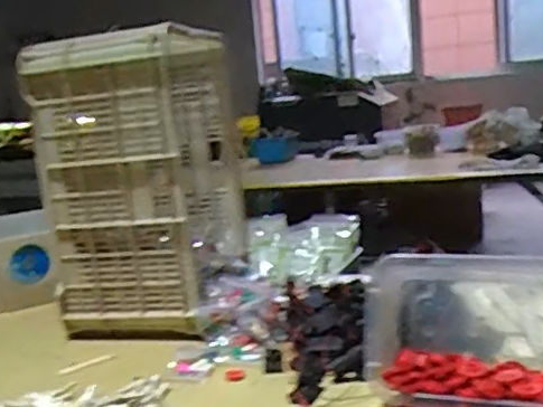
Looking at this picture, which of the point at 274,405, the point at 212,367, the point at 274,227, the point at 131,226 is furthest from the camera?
the point at 274,227

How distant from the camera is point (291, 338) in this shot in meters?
1.02

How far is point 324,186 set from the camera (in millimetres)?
2860

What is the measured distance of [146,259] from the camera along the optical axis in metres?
1.08

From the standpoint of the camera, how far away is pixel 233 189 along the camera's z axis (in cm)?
144.1

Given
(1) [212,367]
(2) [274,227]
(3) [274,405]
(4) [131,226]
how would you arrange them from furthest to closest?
(2) [274,227] > (4) [131,226] > (1) [212,367] > (3) [274,405]

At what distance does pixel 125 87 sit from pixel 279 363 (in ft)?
1.66

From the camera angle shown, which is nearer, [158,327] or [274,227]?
[158,327]

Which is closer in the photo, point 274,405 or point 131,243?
point 274,405

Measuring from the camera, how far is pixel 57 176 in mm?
1066

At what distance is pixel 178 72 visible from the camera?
132.7cm

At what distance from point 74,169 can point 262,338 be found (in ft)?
1.34

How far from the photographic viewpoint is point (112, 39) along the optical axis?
106.1cm

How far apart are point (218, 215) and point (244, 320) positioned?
1.178ft

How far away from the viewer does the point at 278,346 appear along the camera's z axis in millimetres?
1024

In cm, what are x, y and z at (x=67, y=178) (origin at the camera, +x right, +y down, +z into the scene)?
(-33.3, -4.1, 107.4)

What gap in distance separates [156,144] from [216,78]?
0.30m

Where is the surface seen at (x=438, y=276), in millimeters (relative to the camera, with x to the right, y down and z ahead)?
(221, 97, 895)

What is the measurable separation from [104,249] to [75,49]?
1.094 ft

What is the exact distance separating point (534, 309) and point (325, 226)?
3.172 ft

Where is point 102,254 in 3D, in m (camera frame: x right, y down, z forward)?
(-0.285, 0.086, 1.109)

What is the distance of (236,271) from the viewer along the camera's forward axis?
1270 mm

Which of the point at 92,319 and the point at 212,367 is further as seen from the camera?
the point at 92,319
